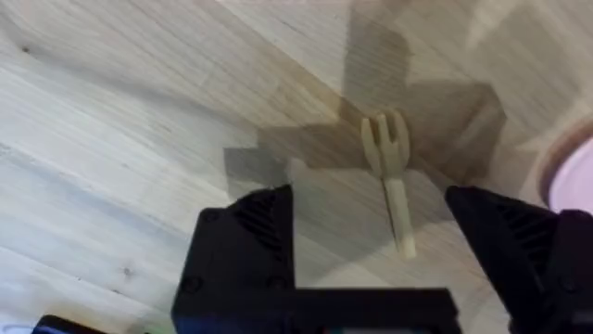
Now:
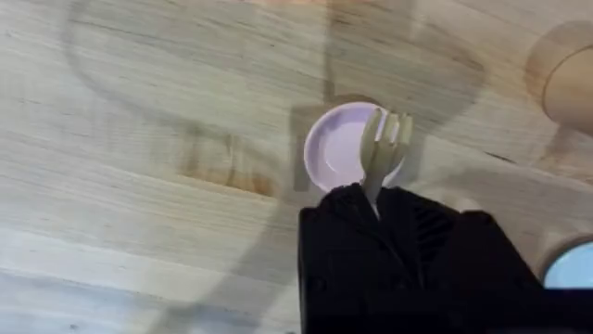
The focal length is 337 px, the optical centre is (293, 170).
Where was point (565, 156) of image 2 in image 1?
out of view
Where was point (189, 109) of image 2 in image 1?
[460, 45]
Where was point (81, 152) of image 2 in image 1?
[272, 51]
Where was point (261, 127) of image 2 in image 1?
[530, 105]
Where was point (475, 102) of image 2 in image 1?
out of view
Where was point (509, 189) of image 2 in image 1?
out of view
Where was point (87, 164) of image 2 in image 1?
[271, 72]
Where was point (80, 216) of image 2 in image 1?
[217, 141]
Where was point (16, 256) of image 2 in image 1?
[97, 165]
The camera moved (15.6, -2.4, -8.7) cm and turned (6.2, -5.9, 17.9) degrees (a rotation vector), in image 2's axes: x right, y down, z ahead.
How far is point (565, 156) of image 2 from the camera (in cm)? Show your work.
In image 1: out of view, so can't triangulate
Depth by eye ≈ 28.7 cm
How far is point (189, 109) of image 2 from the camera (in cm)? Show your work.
In image 1: (460, 45)
Lens distortion: small
Corrected for the turn = (460, 45) rotated by (-6.2, 5.9, -17.9) degrees = (454, 29)
Shift in x = 454 - 189 = 265 px
Pixels from centre = 454 - 293 = 161 px
Depth = (focal length * move right - pixels from centre * move ahead) / shift = (337 * 15.6 - 161 * (-8.7)) / 265 = (5257.2 - (-1400.7)) / 265 = 6657.9 / 265 = 25.1 cm
